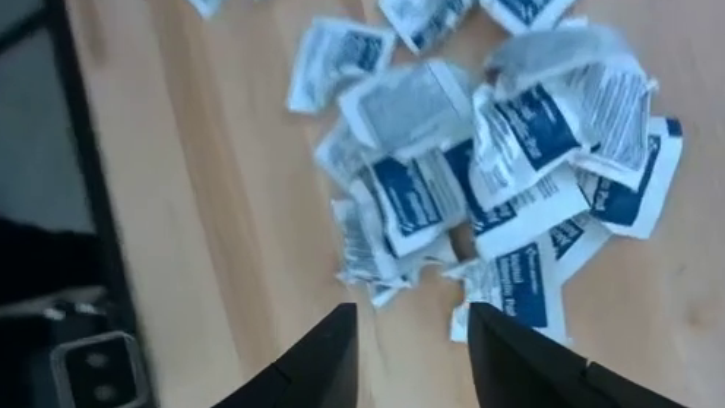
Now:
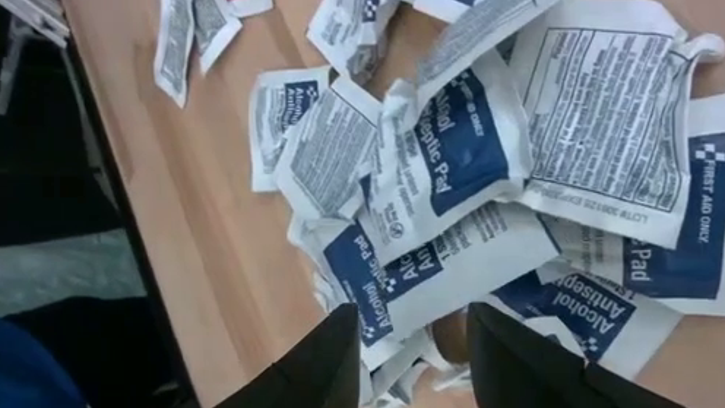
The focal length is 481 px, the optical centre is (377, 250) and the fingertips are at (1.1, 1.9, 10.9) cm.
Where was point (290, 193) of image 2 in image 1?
[354, 124]
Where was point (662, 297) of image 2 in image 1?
[605, 221]
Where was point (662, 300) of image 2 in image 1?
[605, 223]
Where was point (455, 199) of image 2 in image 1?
[545, 160]
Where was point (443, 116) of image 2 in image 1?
[525, 108]
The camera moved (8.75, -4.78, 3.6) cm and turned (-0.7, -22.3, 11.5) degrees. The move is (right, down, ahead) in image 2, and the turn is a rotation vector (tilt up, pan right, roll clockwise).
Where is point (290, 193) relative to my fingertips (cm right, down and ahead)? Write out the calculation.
Same point in image 1: (354, 124)
Lens distortion: small
With the camera's turn undone = (354, 124) rotated by (0.7, 22.3, -11.5) degrees = (519, 99)
Shift in x = 519 - 290 = 229 px
Pixels from centre = 519 - 377 = 142 px
Depth = (focal length * move right - pixels from centre * move ahead) / shift = (481 * 8.75 - 142 * 3.6) / 229 = (4208.75 - 511.2) / 229 = 3697.55 / 229 = 16.1 cm
Right of the camera = (x - centre x) * depth / focal length = (290 - 377) * 16.1 / 481 = -2.9 cm
Down from the camera = (y - centre y) * depth / focal length = (193 - 250) * 16.1 / 481 = -1.9 cm
Offset = (right, down, depth) - fingertips = (-2.9, -1.9, 16.1) - (1.1, 1.9, 10.9) = (-4.0, -3.8, 5.2) cm
Between the fingers? no
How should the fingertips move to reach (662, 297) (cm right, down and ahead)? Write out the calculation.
Same point in image 1: (605, 221)
Lens distortion: small
With the camera's turn undone = (605, 221) rotated by (0.7, 22.3, -11.5) degrees = (887, 121)
Shift in x = 887 - 662 = 225 px
Pixels from centre = 887 - 377 = 510 px
Depth = (focal length * move right - pixels from centre * move ahead) / shift = (481 * 8.75 - 510 * 3.6) / 225 = (4208.75 - 1836) / 225 = 2372.75 / 225 = 10.5 cm
Right of the camera = (x - centre x) * depth / focal length = (662 - 377) * 10.5 / 481 = 6.2 cm
Down from the camera = (y - centre y) * depth / focal length = (297 - 250) * 10.5 / 481 = 1.0 cm
Offset = (right, down, depth) - fingertips = (6.2, 1.0, 10.5) - (1.1, 1.9, 10.9) = (5.1, -0.9, -0.4) cm
Between the fingers? no
